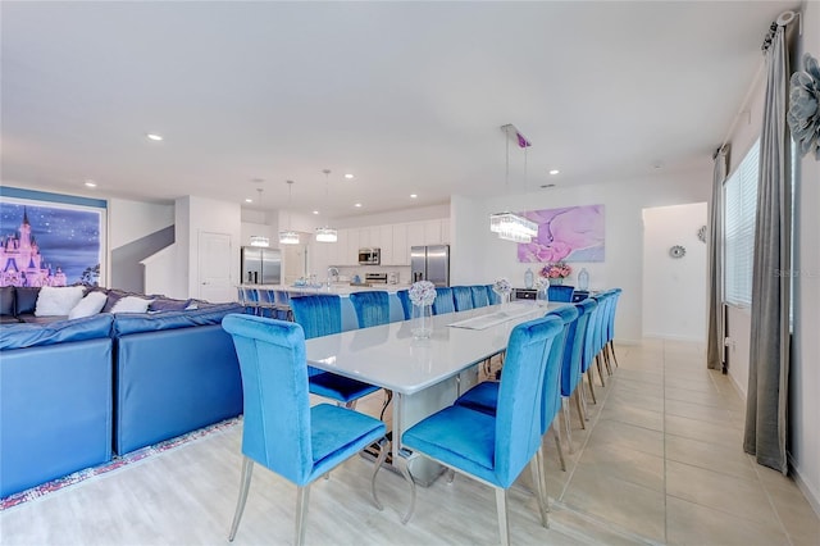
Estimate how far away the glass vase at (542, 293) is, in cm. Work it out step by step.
Edge pixels: (543, 278), (541, 307)
Physical span ≈ 32.3 cm
Apparent span = √((543 - 541)² + (307 - 278)²) = 29 px
Focal length ≈ 350 px
Distance = focal length · physical span / apparent span = 350 · 32.3 / 29 = 389.8 cm
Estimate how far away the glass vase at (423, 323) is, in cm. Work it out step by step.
Edge pixels: (422, 306), (422, 339)
Physical span ≈ 21.4 cm
Apparent span = 339 - 306 = 33 px
Distance = focal length · physical span / apparent span = 350 · 21.4 / 33 = 227.0 cm
